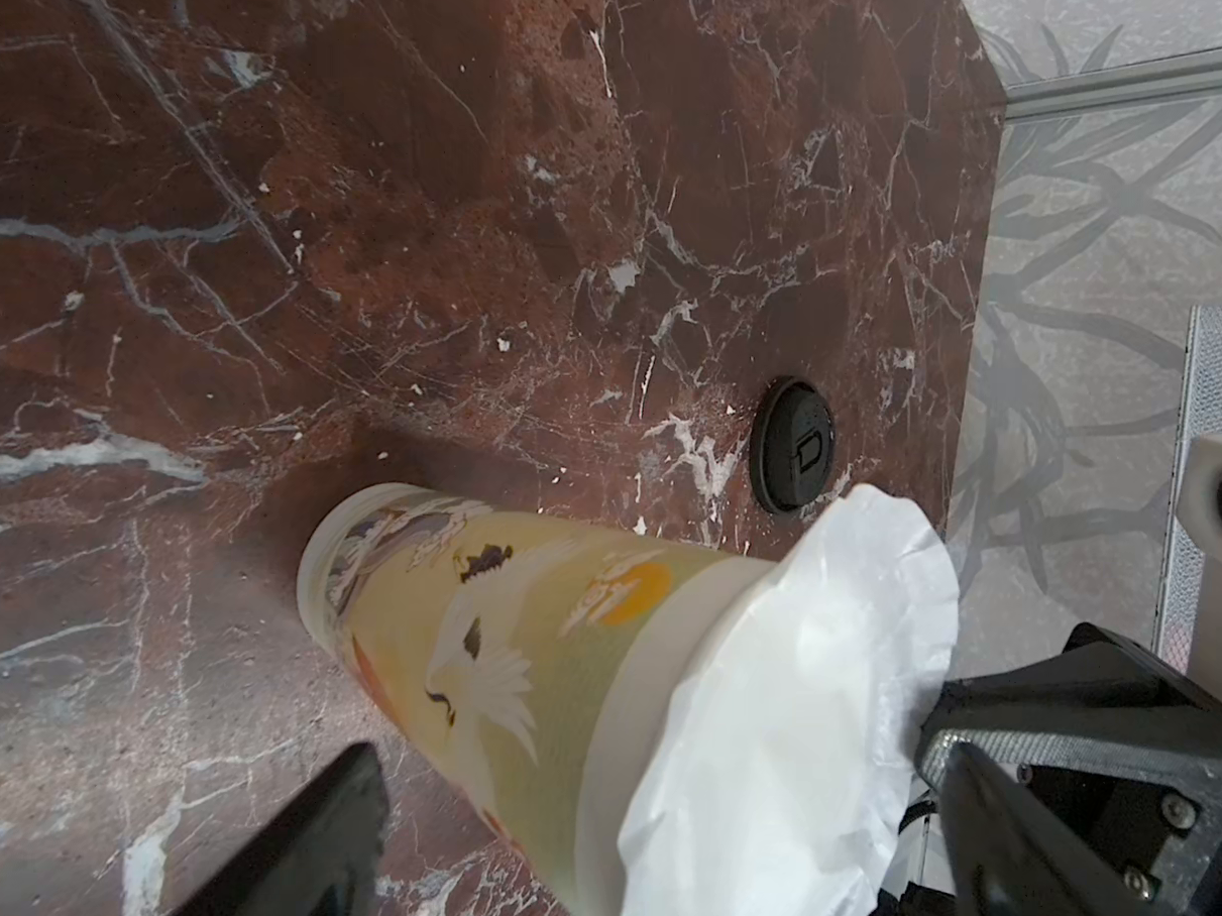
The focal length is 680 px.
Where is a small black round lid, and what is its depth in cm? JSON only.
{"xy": [794, 446], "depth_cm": 43.8}
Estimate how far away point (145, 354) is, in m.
0.192
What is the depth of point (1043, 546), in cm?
76.1
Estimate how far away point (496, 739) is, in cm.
14.1
